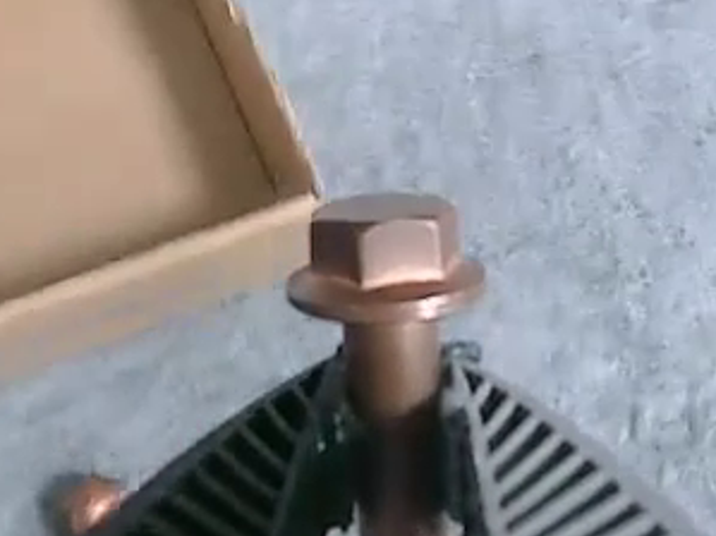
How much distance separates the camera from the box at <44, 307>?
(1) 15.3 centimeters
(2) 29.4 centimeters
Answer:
2
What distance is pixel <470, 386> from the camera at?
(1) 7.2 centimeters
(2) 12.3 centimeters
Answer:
2
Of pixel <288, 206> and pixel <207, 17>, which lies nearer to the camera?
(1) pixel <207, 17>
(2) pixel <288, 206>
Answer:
2
